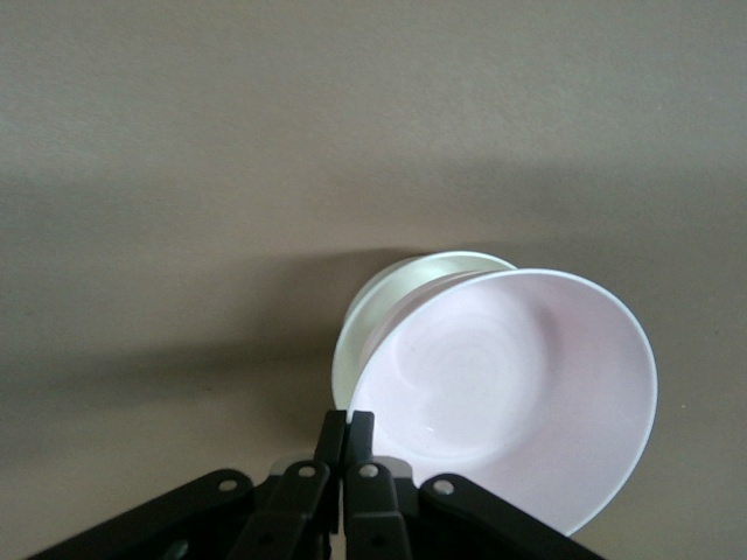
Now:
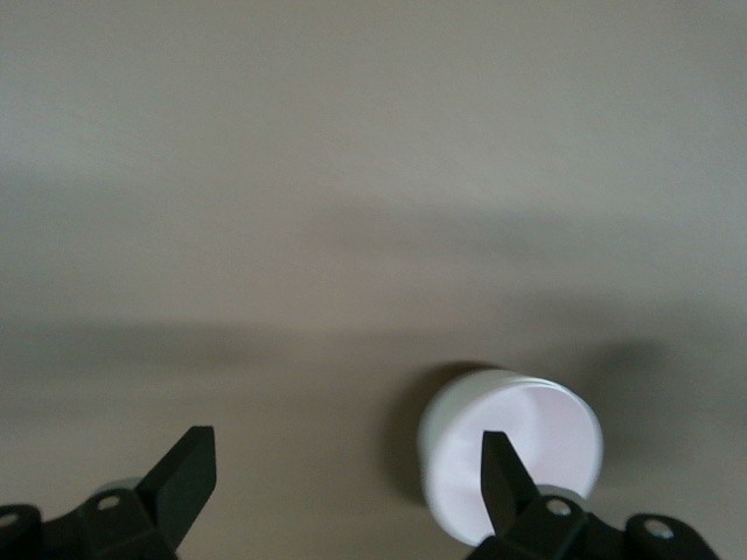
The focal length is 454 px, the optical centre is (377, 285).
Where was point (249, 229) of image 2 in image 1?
[35, 54]
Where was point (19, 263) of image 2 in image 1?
out of view
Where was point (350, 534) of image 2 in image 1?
[259, 465]
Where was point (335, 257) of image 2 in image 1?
[173, 93]
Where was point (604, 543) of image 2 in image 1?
on the gripper
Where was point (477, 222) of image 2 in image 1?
[373, 35]
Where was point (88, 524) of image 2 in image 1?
on the gripper
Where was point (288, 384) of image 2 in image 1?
[139, 275]
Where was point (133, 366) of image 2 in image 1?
out of view
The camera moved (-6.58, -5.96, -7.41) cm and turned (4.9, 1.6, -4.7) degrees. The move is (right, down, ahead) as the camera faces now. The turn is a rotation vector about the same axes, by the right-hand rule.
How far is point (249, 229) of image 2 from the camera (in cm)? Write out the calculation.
Same point in image 1: (35, 54)
Lens distortion: small
With the camera's turn undone = (35, 54) rotated by (-4.9, -1.6, 4.7) degrees = (48, 70)
Parallax in x = 48 - 249 = -201 px
Pixels from centre = 48 - 377 = -329 px
Depth = (focal length * move right - pixels from centre * move ahead) / parallax = (454 * (-6.58) - (-329) * (-7.41)) / (-201) = (-2987.32 - 2437.89) / (-201) = -5425.21 / (-201) = 27.0 cm
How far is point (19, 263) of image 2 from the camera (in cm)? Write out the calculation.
Same point in image 1: out of view, so can't triangulate
Depth by eye: about 24.4 cm
